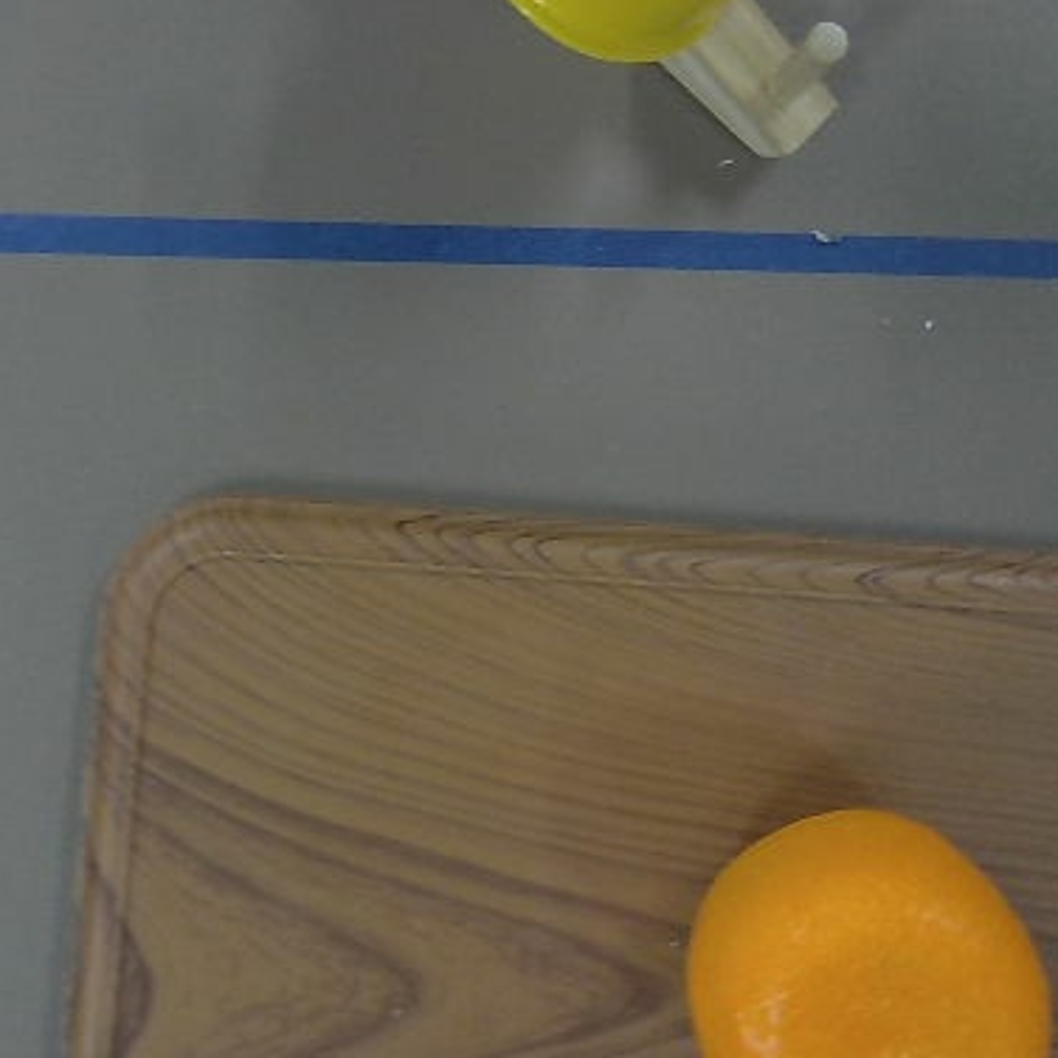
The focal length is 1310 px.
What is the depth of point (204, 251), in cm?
33.7
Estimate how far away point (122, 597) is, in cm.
32.1
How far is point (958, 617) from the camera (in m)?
0.325
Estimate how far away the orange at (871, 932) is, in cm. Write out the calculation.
True size: about 7.3 cm
Edge pixels: (690, 932), (1028, 932)
Size in pixels = 1028 - 690 = 338 px
Depth = focal length * true size / size in pixels = 1310 * 7.3 / 338 = 28.3 cm
